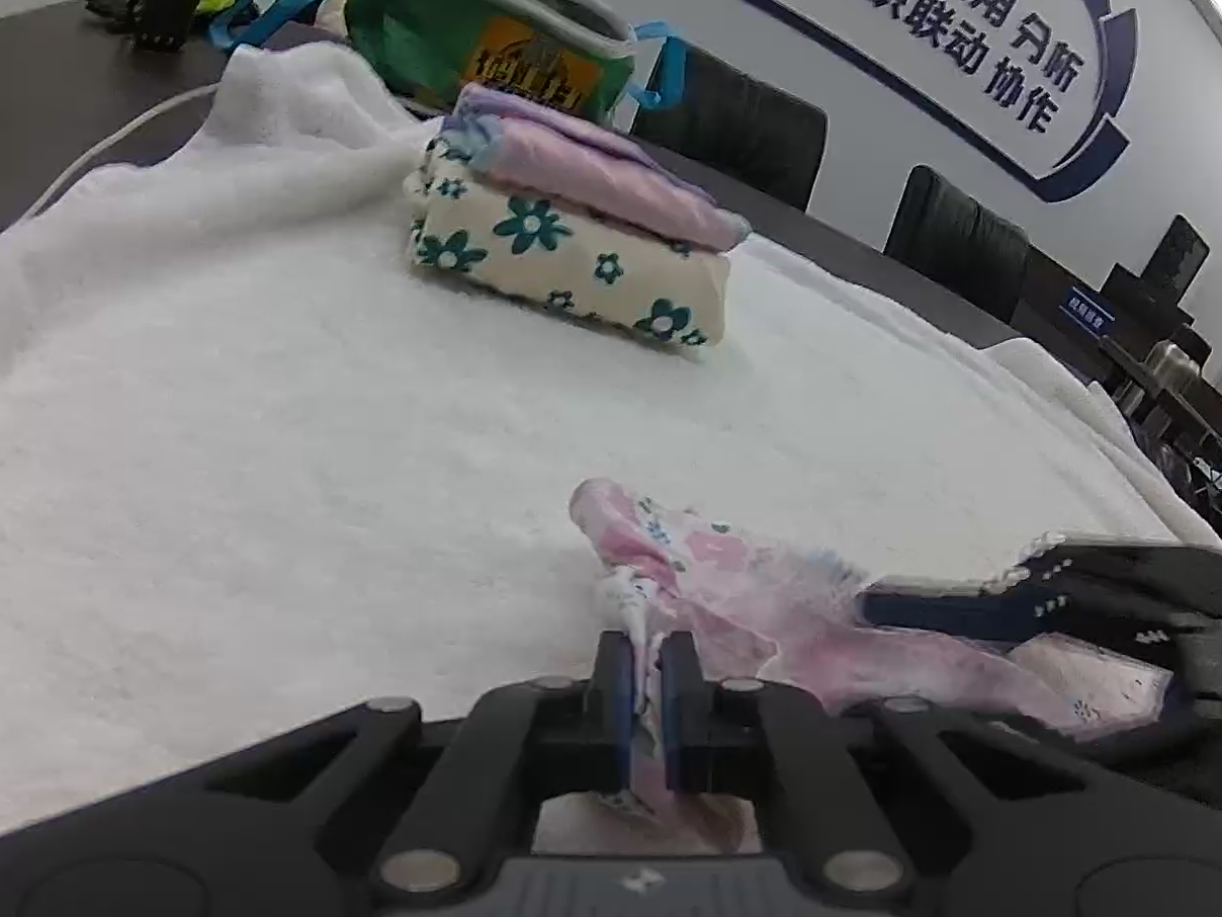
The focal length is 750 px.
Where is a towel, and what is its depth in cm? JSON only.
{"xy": [534, 249], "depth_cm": 33.4}
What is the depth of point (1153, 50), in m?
2.551
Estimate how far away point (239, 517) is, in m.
0.177
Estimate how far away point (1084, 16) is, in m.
2.438
